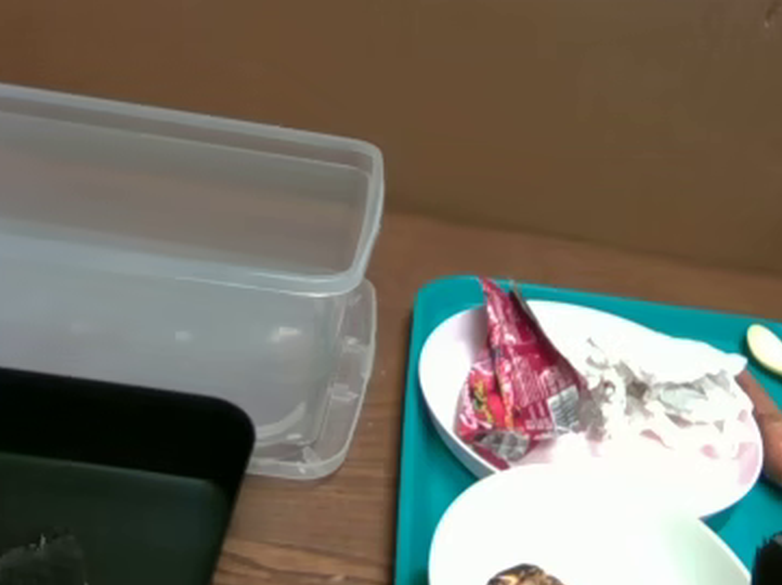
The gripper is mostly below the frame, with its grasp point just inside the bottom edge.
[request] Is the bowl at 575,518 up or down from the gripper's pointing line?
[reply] down
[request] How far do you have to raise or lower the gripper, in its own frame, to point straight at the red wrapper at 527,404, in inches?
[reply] down: 5.1 inches
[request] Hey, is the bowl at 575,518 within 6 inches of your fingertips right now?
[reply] no
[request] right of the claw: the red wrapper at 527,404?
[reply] yes
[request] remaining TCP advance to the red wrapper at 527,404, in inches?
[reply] 9.2 inches
